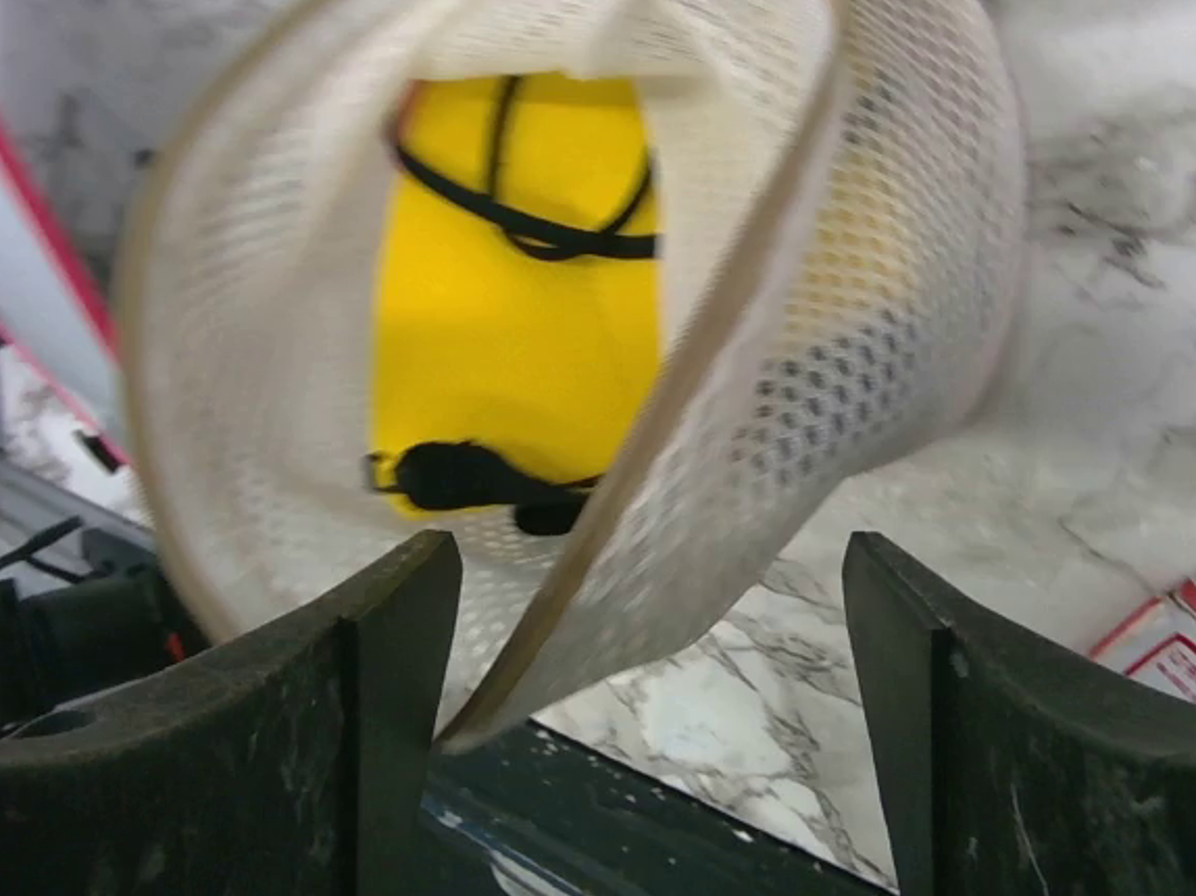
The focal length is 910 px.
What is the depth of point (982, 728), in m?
0.083
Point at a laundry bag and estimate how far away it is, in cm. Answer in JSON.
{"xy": [794, 44], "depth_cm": 16.0}
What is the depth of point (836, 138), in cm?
14.7
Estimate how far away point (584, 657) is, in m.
0.131
